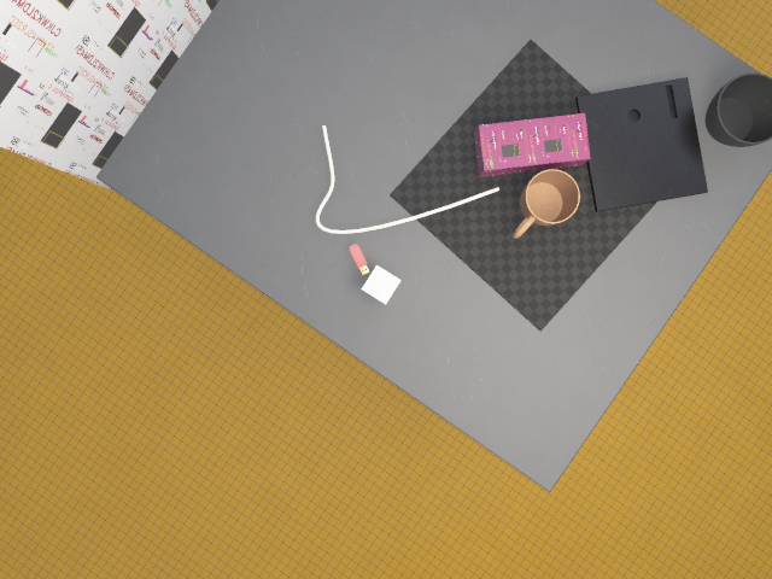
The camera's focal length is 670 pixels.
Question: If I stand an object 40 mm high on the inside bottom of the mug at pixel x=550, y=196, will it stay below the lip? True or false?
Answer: true

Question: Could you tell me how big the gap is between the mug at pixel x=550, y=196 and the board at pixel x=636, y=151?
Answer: 45 mm

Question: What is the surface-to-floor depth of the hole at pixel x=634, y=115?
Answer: 9 mm

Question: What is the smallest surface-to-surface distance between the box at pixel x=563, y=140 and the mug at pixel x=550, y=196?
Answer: 12 mm

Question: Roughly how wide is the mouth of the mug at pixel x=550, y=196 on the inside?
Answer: 76 mm

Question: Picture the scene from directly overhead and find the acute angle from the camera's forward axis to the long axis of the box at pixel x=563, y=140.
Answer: 84°

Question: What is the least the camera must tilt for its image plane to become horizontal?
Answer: 1°

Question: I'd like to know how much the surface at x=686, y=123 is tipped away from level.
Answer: 0°

